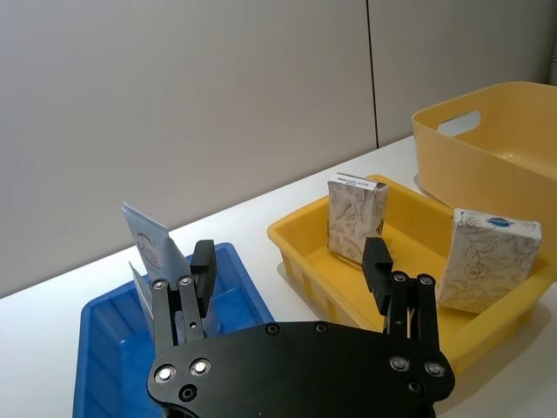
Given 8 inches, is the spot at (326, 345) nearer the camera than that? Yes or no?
yes
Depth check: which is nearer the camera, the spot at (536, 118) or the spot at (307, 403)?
spot at (307, 403)
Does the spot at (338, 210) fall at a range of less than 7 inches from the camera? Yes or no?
no
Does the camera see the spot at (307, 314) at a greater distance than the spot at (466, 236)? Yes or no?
yes
